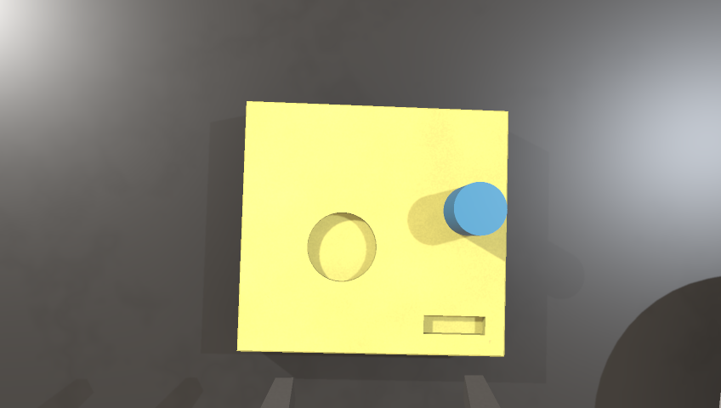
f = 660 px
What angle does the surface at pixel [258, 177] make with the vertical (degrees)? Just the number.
90
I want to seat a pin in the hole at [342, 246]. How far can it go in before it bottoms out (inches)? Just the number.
0.2
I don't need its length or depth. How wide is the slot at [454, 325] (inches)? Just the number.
0.3
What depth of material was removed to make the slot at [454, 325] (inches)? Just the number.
0.2
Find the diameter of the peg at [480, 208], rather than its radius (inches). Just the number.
0.8
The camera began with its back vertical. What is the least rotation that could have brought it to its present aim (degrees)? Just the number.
86
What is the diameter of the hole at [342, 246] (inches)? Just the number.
1.1
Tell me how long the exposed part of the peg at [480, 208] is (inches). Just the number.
0.8
